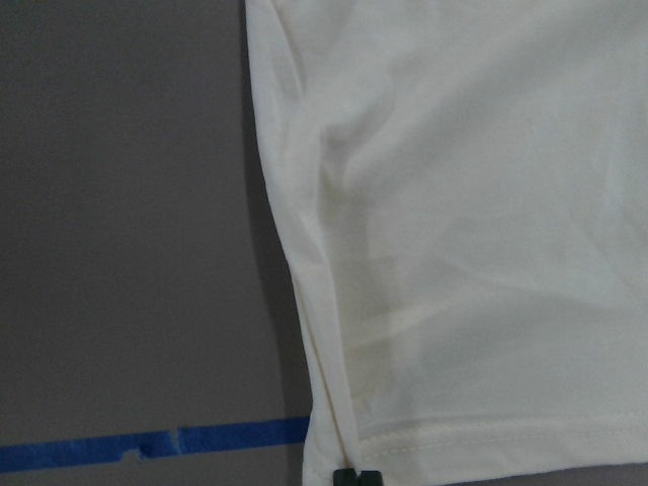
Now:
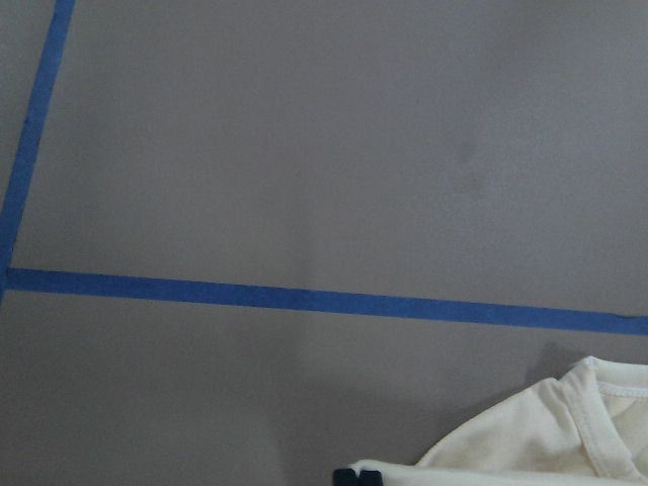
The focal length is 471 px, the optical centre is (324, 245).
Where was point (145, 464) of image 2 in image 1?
out of view
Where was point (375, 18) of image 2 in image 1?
out of view
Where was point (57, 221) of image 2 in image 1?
out of view
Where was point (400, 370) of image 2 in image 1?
out of view
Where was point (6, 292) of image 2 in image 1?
out of view
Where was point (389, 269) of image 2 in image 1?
out of view
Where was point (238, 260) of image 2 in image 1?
out of view
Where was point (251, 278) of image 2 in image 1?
out of view
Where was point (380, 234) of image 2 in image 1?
out of view
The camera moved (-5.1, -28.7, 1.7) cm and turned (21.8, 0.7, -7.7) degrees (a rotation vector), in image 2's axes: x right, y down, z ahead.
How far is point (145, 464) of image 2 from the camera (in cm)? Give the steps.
In image 1: out of view, so can't triangulate
Estimated depth ~ 20.0 cm
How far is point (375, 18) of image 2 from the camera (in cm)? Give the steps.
In image 1: out of view, so can't triangulate
Estimated depth ~ 27.3 cm
